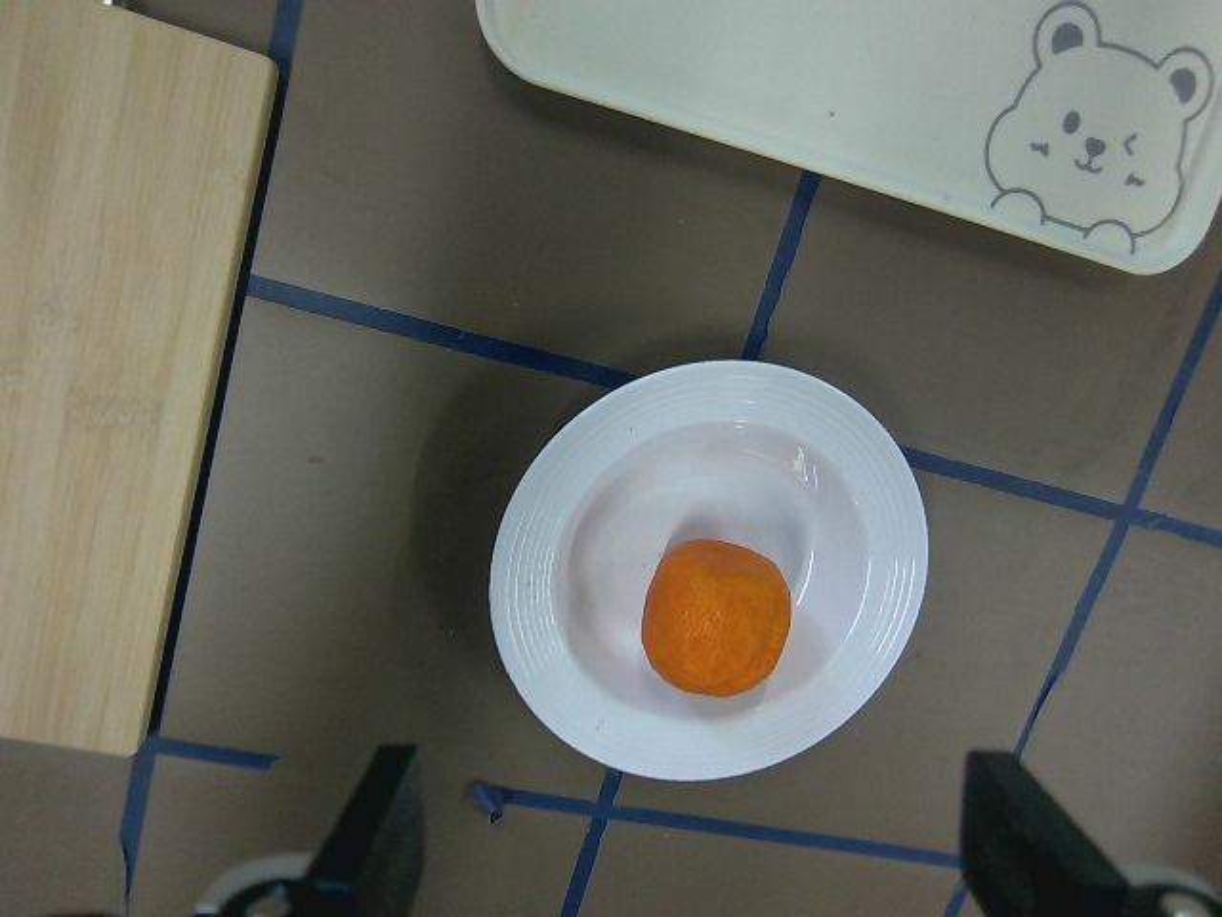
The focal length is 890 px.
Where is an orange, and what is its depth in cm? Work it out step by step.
Location: (715, 625)
Opposite edges: (698, 691), (734, 545)
Span in the image = √((734 − 698)² + (691 − 545)²) = 150 px
True span ≈ 7.2 cm
Distance = focal length × true span / span in the image = 890 × 7.2 / 150 = 42.7 cm
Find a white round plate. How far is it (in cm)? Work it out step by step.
Location: (757, 457)
Opposite edges: (491, 570), (925, 570)
Span in the image = 925 − 491 = 434 px
True span ≈ 22.2 cm
Distance = focal length × true span / span in the image = 890 × 22.2 / 434 = 45.5 cm
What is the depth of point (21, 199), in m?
0.367
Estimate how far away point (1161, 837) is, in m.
0.579
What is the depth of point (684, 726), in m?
0.468
